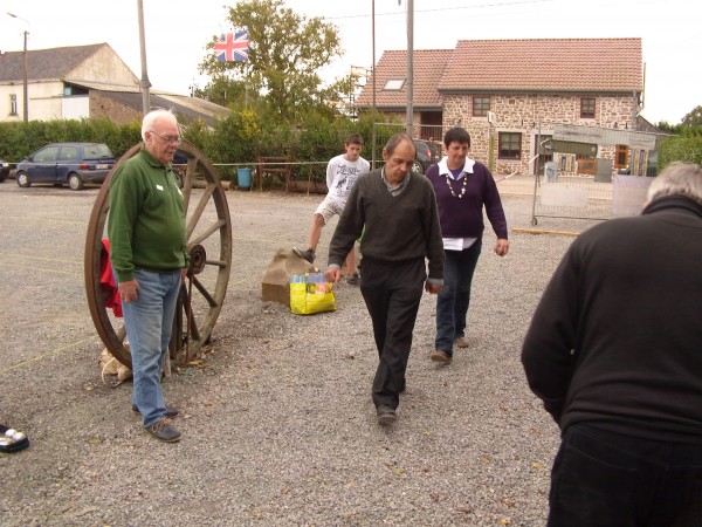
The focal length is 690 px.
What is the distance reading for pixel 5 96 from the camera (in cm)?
4822

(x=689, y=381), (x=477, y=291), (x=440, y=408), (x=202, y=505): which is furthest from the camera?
(x=477, y=291)

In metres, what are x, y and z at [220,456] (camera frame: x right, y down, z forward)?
(-0.74, 1.09, 3.87)

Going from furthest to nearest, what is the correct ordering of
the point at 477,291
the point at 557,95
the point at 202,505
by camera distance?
the point at 557,95 → the point at 477,291 → the point at 202,505

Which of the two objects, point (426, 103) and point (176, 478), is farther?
point (426, 103)

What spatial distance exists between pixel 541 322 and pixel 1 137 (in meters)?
32.4

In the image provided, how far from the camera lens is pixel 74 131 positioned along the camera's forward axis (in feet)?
90.6

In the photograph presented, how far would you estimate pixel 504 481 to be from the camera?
3.59m

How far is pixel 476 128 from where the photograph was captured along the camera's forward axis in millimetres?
34375

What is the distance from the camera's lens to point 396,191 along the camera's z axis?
4.30 meters

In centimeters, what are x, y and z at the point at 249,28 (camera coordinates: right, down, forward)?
(-573, -1328, 3881)

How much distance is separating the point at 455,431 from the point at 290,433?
101 centimetres

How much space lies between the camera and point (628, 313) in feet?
6.29

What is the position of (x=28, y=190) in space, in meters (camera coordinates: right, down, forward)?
(-10.45, -2.37, 22.22)

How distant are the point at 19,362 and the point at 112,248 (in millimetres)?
2156

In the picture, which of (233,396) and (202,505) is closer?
(202,505)

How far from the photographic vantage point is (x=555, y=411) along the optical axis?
2203mm

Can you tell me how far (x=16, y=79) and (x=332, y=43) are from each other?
955 inches

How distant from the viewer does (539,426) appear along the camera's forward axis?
4277 mm

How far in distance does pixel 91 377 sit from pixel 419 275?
258 cm

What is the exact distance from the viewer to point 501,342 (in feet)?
19.6

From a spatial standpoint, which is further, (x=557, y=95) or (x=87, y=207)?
(x=557, y=95)

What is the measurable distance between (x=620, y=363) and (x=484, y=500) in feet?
5.68
